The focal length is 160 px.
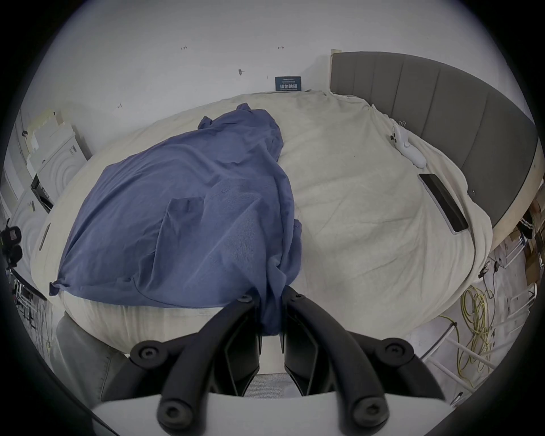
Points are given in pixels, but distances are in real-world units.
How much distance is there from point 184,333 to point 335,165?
0.339 metres

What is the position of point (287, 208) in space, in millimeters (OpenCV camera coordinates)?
(18, -12, 187)

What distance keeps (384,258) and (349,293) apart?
65 mm

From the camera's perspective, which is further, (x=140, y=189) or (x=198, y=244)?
(x=140, y=189)

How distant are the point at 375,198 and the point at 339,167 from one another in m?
0.088

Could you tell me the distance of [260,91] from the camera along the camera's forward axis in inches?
34.25

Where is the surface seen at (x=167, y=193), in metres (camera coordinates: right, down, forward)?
(-0.193, -0.046, 0.253)

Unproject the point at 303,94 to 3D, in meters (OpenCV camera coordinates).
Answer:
(0.168, -0.675, 0.697)

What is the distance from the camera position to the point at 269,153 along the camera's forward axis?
0.854ft

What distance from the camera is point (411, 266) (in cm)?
15.1

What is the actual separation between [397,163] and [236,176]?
0.333 meters

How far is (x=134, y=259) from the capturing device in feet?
0.566

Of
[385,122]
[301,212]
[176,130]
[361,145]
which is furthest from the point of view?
[176,130]

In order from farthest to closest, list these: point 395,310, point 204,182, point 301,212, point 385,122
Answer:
point 385,122, point 204,182, point 301,212, point 395,310

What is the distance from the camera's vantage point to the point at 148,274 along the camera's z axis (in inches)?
6.26

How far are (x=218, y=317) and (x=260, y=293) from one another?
37 mm

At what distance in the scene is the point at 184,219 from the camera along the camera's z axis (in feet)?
0.647

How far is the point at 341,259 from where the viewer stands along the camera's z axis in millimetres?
171

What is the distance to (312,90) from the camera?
2.688 ft

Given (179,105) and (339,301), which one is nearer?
(339,301)

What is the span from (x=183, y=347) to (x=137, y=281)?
17.0 cm

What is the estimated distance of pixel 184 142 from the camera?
364 mm

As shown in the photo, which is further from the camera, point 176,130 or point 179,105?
point 179,105
